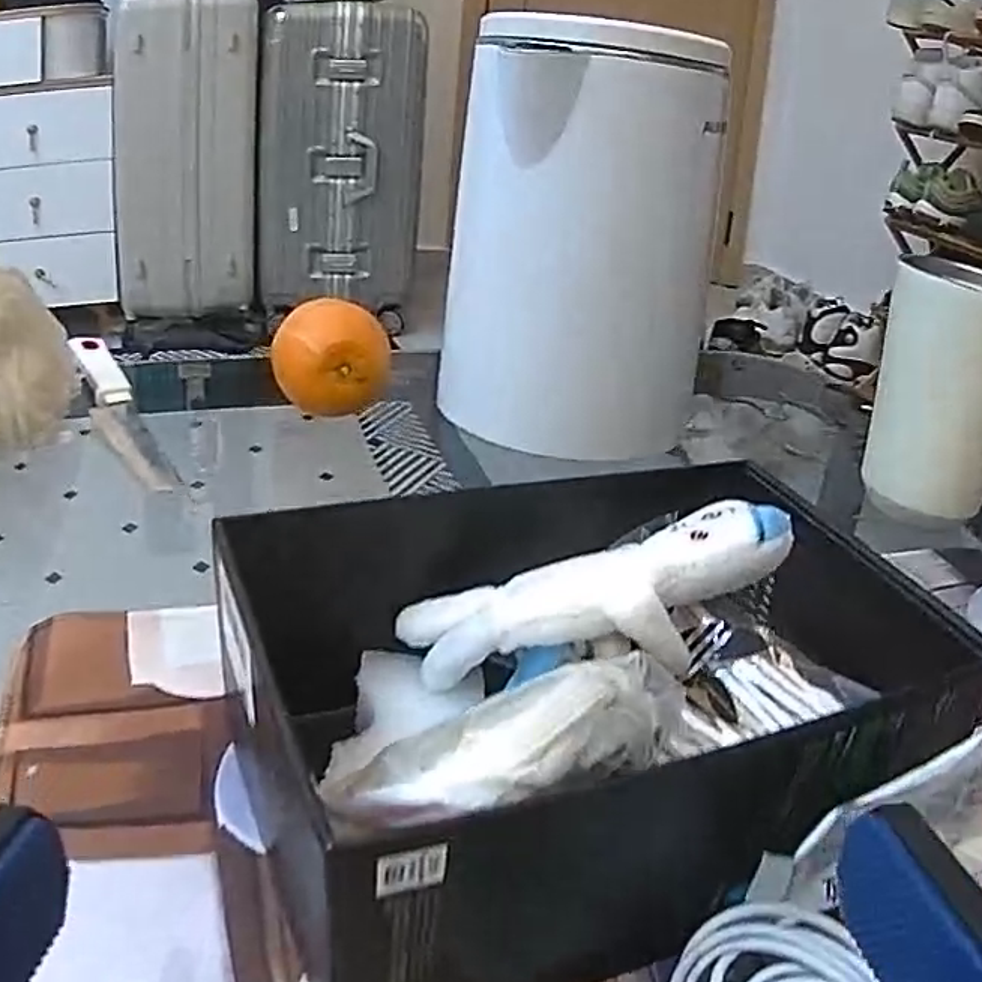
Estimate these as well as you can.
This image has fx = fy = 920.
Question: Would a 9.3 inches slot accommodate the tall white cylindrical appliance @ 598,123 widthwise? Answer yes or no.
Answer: yes

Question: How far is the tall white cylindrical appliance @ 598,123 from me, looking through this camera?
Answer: 15.5 inches

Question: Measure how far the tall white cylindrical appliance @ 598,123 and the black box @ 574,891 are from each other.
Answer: 13.6 inches

